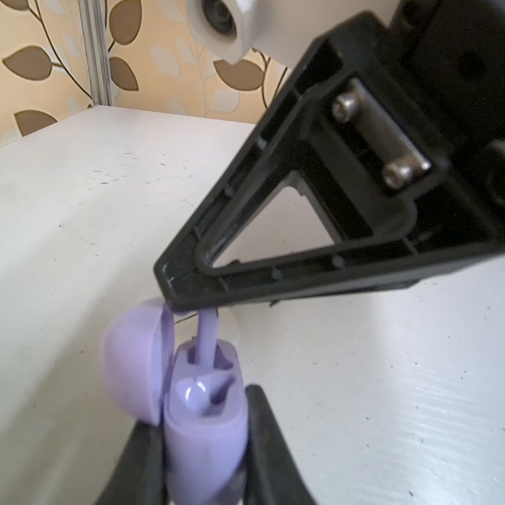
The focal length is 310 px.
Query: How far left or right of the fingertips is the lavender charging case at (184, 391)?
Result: left by 5 millimetres
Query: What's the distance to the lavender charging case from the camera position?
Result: 79 millimetres
